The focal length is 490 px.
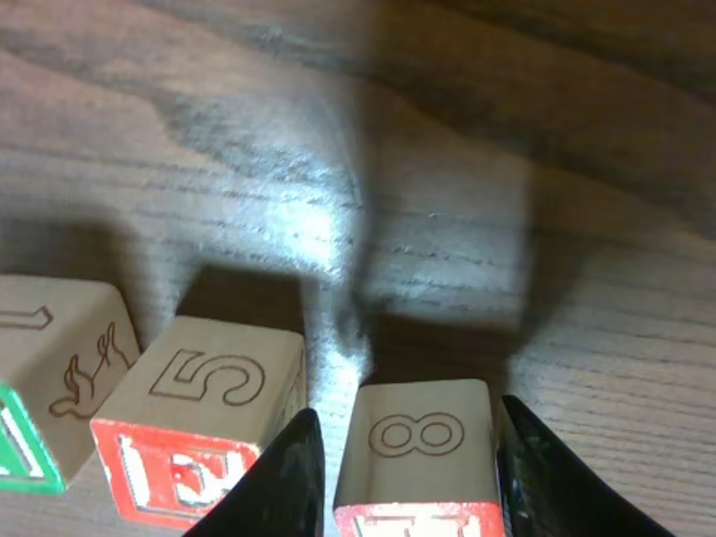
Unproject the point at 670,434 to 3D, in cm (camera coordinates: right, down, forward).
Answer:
(7.2, 3.9, 10.6)

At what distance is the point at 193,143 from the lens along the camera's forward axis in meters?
0.089

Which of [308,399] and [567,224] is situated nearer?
[567,224]

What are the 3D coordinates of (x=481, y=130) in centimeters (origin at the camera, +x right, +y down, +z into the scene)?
(2.1, -2.3, 7.9)

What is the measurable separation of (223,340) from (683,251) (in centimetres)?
9.1

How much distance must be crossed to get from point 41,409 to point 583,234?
0.333ft

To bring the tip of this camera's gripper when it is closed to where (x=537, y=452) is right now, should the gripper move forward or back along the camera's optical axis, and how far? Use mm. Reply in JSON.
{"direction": "back", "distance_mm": 25}

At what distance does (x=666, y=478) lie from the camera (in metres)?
0.113

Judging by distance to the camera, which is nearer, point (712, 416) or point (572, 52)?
point (572, 52)

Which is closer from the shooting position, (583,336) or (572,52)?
(572,52)

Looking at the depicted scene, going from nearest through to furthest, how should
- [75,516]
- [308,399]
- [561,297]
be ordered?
[561,297]
[308,399]
[75,516]

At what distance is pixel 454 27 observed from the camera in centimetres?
7.2

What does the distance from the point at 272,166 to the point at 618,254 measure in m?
0.065

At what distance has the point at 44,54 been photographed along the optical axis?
0.278ft

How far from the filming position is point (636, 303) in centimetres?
9.0

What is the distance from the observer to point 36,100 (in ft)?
0.293

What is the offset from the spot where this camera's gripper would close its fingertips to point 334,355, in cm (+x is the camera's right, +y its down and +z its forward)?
(-1.2, -1.5, 1.4)

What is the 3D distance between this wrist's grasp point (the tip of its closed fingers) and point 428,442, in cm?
0.7

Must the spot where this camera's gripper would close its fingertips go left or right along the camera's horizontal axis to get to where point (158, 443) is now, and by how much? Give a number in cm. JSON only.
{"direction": "left", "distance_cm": 4.1}

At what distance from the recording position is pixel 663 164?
77 millimetres

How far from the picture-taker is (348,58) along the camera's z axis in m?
0.077

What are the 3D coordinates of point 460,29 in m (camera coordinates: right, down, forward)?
(0.016, -0.036, 0.072)

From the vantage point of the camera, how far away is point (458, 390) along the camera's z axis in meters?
0.100

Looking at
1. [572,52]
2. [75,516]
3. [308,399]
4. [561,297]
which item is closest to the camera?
[572,52]

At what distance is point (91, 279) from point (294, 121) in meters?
0.059

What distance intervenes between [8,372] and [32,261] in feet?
0.103
